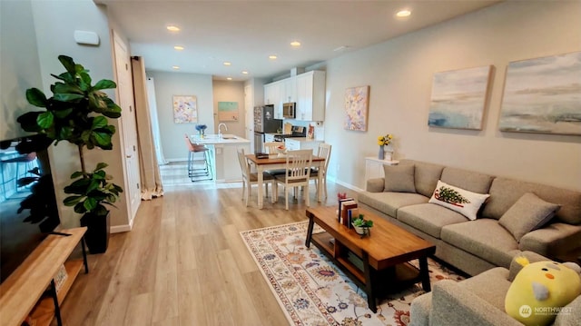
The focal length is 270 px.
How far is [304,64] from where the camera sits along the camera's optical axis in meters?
6.05

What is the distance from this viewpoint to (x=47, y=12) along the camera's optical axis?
2.64 meters

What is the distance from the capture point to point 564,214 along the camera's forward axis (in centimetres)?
221

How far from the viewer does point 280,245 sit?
296cm

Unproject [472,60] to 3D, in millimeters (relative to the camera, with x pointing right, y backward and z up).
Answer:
(2052, -3033, 1157)

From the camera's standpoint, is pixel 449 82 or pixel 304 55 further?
pixel 304 55

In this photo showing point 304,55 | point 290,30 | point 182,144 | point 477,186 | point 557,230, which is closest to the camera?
point 557,230

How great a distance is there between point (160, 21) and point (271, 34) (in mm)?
1414

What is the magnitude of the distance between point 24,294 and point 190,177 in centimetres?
465

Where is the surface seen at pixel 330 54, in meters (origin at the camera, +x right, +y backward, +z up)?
(0.75, -5.03, 2.04)

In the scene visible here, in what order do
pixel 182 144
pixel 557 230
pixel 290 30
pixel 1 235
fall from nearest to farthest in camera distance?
pixel 1 235 < pixel 557 230 < pixel 290 30 < pixel 182 144

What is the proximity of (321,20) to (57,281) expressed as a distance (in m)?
3.54

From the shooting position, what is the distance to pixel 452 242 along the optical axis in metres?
2.39

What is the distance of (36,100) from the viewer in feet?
6.99

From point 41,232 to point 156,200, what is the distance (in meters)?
2.59

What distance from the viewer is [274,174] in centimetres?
437

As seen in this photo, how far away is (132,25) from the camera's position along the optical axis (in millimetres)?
3455

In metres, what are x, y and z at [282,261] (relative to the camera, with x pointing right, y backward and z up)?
(-0.08, -2.65, -0.97)

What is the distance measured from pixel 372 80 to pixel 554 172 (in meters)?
2.72

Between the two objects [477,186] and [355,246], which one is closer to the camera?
[355,246]

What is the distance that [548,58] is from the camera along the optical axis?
2404 mm

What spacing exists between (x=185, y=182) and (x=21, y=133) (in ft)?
11.3

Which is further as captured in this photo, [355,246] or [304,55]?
[304,55]
